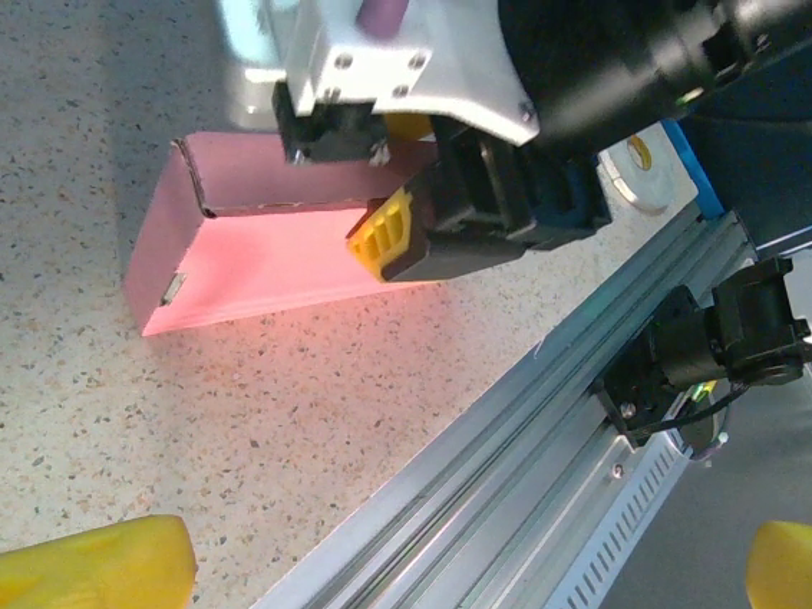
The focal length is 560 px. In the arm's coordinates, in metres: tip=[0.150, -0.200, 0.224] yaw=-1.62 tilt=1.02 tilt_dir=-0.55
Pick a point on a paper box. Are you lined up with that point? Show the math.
Paper box: at (258, 266)
Where the gripper would land, going straight down: (180, 552)
Offset right in the picture ≈ -0.006 m, ignoring height (the point only appears right of the landing spot because of the viewpoint)
Offset up in the picture ≈ 0.110 m
Picture right, in the arm's axes = (cos(yaw), sin(yaw)) = (cos(-1.62), sin(-1.62)) = (-0.049, -0.999)
Picture up, in the arm's axes = (-sin(yaw), cos(yaw)) = (0.999, -0.049)
Move = offset right × picture right + offset up × picture up = -0.006 × (-0.049, -0.999) + 0.110 × (0.999, -0.049) = (0.110, 0.001) m
Target = tip + move = (0.150, -0.200) + (0.110, 0.001) = (0.260, -0.199) m
Length of the move = √(0.110² + 0.001²) = 0.110 m
Lined up (within 0.02 m)? 0.110 ≥ 0.02, so no
